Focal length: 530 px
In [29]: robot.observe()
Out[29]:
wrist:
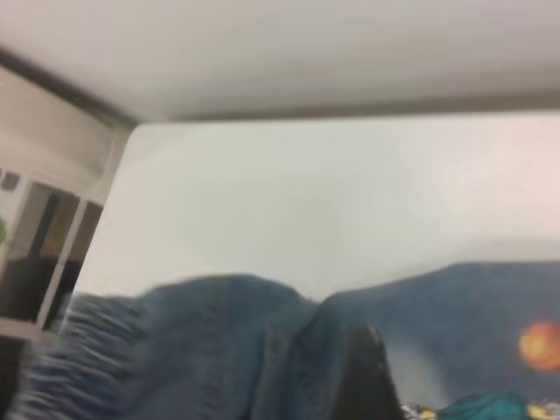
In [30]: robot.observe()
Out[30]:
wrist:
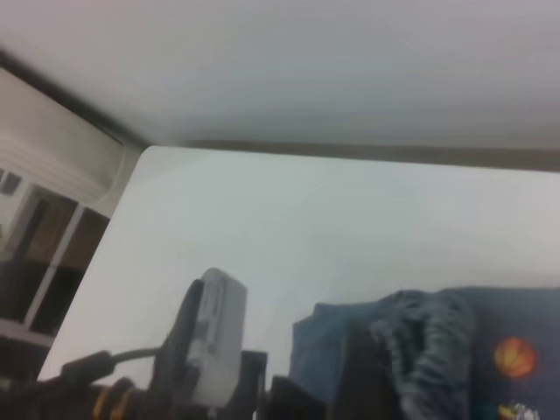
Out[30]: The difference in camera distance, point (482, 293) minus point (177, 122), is -375 mm.
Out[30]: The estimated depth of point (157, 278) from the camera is 718 mm.
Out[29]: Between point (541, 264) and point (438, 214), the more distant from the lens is point (438, 214).
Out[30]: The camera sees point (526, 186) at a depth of 432 mm.
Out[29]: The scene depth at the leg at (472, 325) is 355 mm.
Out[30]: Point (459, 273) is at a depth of 439 mm.
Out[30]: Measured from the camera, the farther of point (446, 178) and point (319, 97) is point (319, 97).
